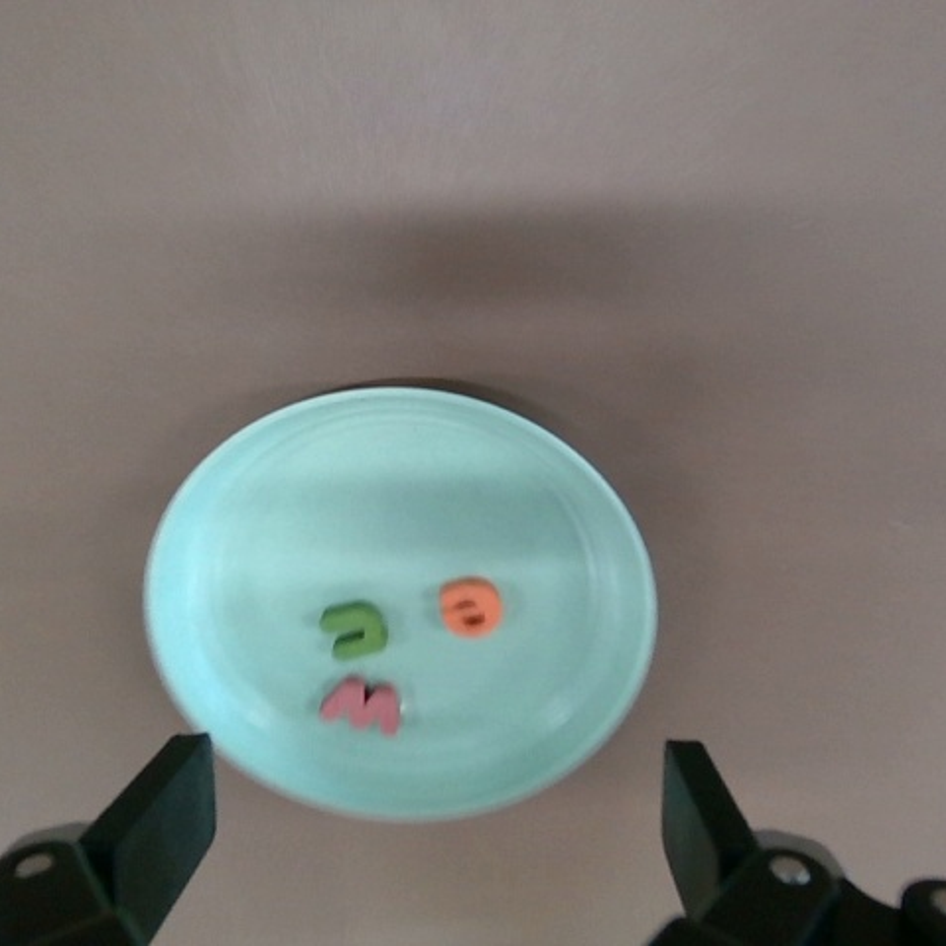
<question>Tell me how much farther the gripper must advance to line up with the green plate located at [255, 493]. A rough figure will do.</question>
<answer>I'd say 14cm.</answer>
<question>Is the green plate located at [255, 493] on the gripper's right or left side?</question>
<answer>Easy: left.</answer>
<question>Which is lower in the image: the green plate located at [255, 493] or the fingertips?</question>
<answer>In the image, the fingertips appear lower than the green plate located at [255, 493].</answer>
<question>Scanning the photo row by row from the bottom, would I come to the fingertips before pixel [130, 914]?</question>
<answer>No.</answer>
